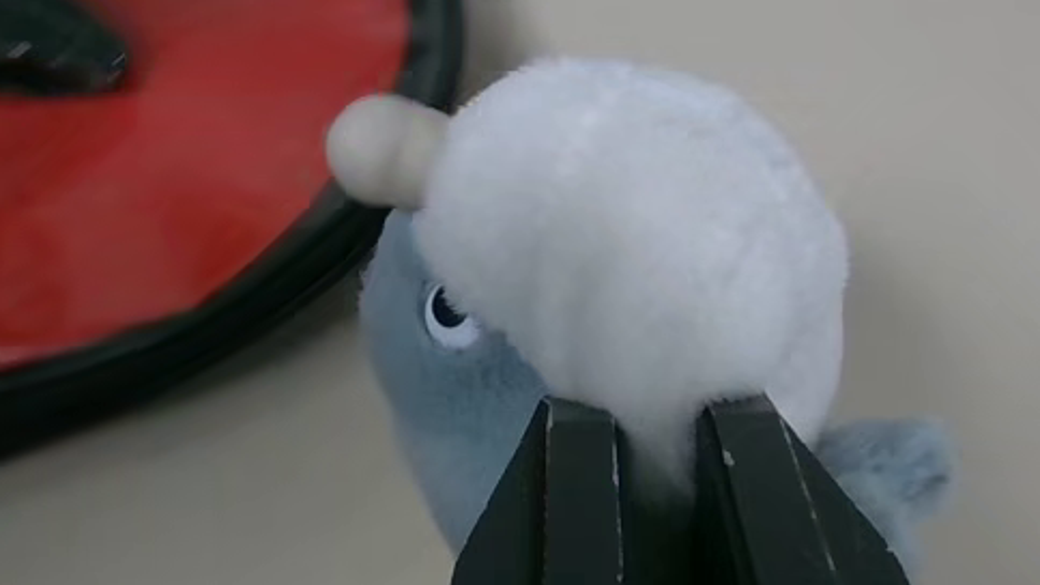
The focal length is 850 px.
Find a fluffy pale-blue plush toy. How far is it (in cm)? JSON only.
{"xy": [609, 237], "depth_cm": 8.5}
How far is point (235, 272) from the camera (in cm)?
17.8
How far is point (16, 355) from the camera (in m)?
0.17
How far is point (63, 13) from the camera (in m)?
0.20
